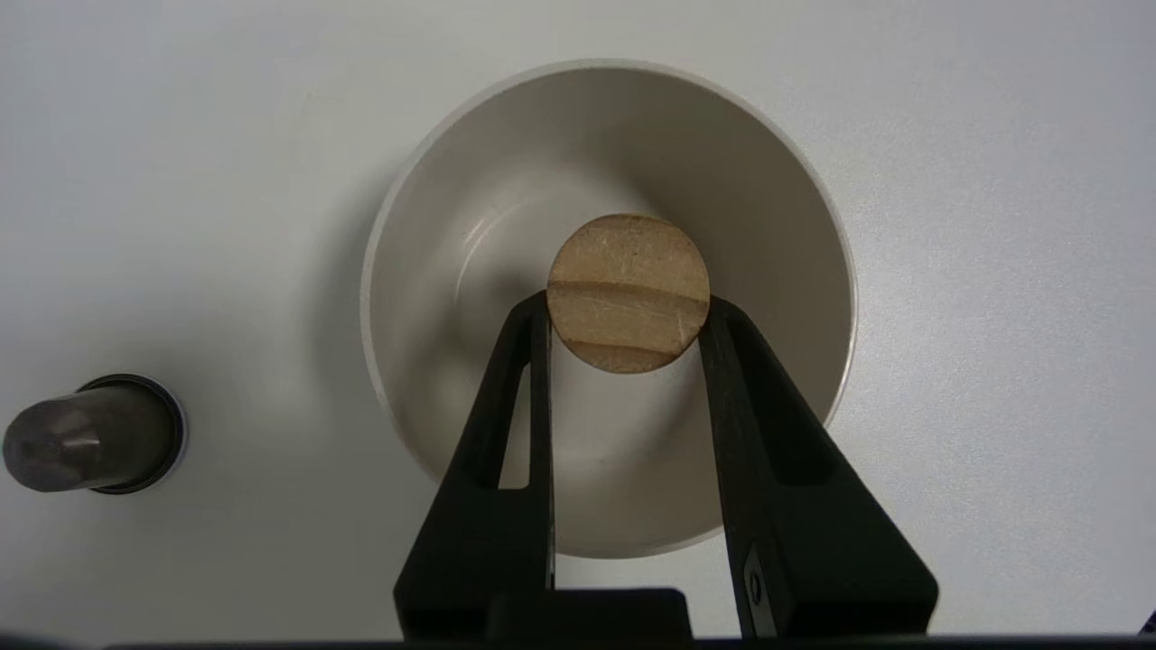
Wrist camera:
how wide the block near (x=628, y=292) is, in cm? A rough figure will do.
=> About 3 cm across.
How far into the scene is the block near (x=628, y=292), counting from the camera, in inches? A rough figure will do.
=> Around 5 in.
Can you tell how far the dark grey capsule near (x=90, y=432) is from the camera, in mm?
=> Looks like 155 mm.
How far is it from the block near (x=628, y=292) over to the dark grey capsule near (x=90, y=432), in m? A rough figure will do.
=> Somewhere around 0.15 m.
